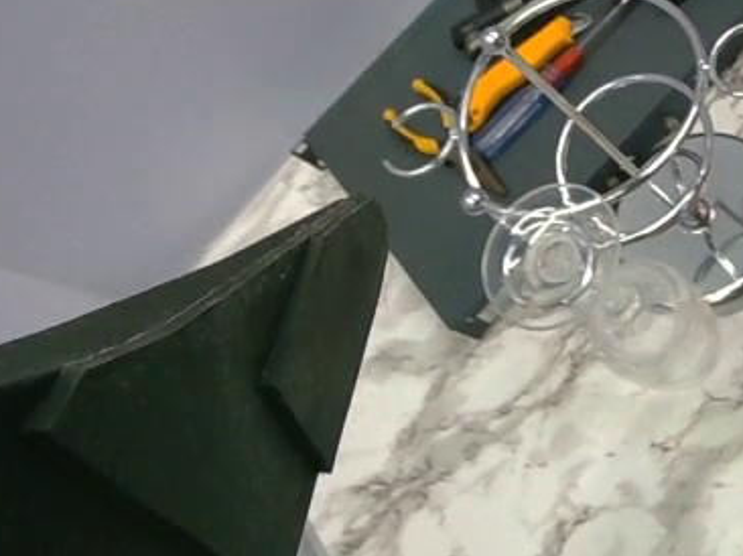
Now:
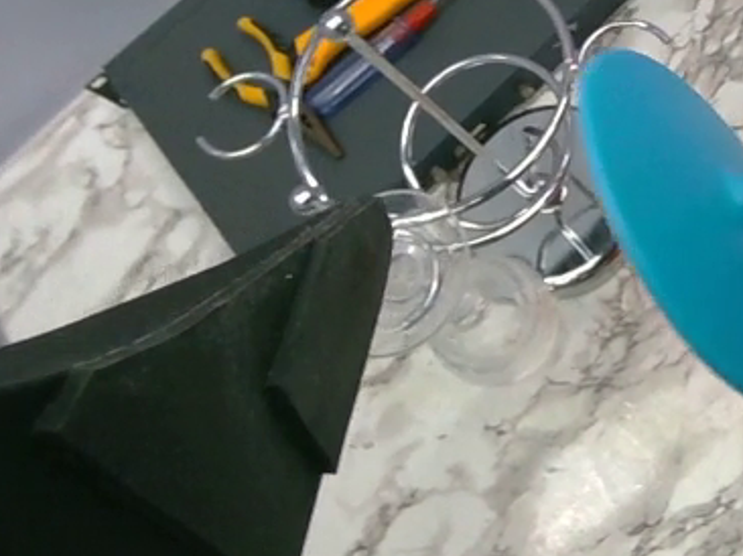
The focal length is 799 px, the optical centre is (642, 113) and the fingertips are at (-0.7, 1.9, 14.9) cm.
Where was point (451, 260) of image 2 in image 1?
[606, 252]
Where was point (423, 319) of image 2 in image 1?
[580, 301]
